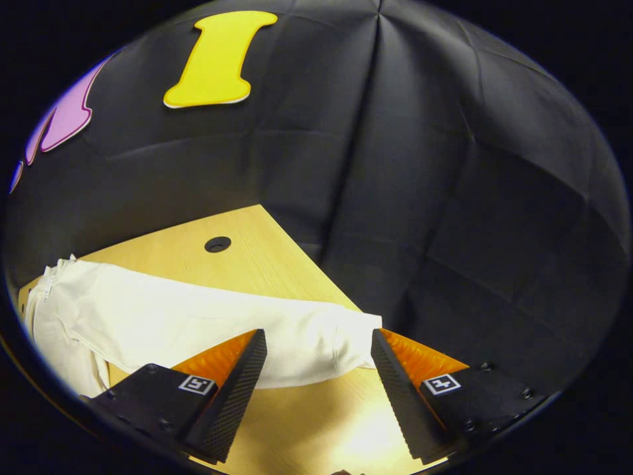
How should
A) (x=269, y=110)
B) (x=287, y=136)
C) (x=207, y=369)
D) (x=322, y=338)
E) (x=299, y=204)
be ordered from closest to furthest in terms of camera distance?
(x=207, y=369)
(x=322, y=338)
(x=269, y=110)
(x=287, y=136)
(x=299, y=204)

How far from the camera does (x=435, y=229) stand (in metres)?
0.541

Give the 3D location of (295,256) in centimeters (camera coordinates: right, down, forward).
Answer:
(-3.8, 4.0, 39.0)

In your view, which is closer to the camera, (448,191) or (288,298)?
(288,298)

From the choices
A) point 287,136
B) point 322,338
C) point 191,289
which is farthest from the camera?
point 287,136

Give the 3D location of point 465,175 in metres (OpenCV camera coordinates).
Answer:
(0.388, -0.185, 0.433)

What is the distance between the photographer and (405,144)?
1.545 ft

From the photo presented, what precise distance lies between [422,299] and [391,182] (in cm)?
44.0

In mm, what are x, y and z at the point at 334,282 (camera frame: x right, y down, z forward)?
(64, 177, 728)

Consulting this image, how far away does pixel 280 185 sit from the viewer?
1.816 ft

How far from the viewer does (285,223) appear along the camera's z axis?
634 mm

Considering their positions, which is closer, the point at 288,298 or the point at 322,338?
the point at 322,338

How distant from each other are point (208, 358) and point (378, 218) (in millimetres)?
566

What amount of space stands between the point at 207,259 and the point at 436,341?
755 millimetres

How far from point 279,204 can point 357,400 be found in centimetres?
54.7

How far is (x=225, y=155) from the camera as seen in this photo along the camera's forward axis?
1.352 ft

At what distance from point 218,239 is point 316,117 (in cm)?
41.7

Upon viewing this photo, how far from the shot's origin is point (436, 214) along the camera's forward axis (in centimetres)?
52.4

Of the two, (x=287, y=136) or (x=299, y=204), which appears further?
(x=299, y=204)

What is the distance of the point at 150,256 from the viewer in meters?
0.331

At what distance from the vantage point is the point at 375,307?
75.4 cm

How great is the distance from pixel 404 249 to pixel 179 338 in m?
0.612

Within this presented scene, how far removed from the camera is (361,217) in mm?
597
